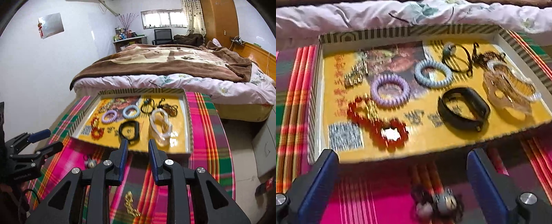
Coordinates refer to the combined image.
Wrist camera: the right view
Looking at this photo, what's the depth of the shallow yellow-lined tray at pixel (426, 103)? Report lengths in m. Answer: 0.293 metres.
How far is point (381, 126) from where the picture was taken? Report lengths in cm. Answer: 25.8 centimetres.
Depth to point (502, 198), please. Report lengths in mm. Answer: 83 millimetres.
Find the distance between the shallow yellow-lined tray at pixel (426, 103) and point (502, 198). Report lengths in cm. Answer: 21.6 centimetres.
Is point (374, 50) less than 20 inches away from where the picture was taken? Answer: Yes.
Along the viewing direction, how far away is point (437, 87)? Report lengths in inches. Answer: 12.4 inches.
